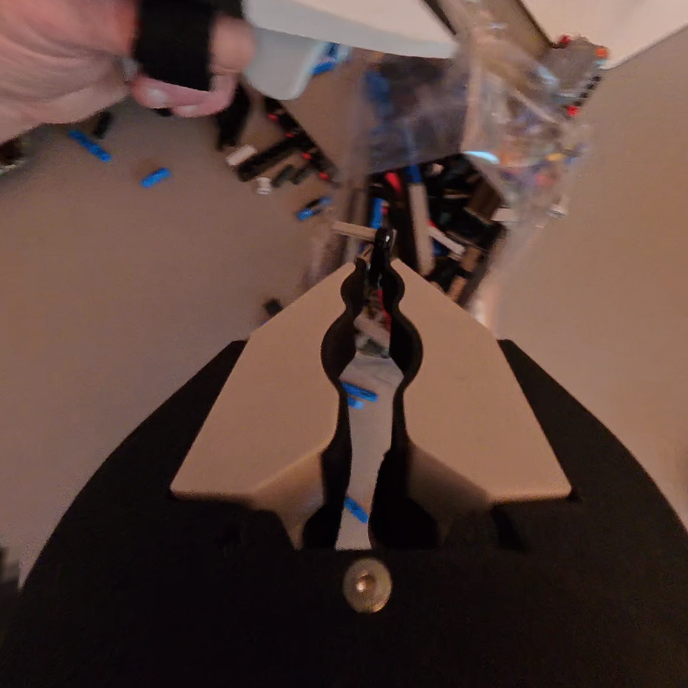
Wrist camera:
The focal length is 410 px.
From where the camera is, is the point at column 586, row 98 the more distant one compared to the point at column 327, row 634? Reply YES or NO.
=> YES
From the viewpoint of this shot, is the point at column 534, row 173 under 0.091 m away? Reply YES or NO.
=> NO
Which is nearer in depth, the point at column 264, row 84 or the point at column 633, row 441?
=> The point at column 264, row 84
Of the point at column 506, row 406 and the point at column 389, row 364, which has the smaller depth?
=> The point at column 506, row 406
